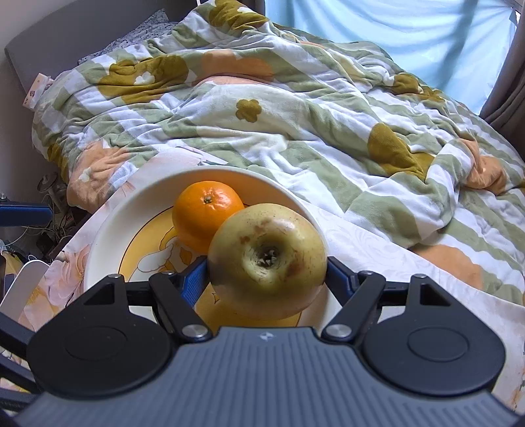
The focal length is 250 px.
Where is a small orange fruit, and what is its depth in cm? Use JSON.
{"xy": [206, 203], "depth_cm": 17.1}
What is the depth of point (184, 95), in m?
0.667
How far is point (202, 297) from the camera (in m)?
0.177
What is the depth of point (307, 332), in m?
0.056
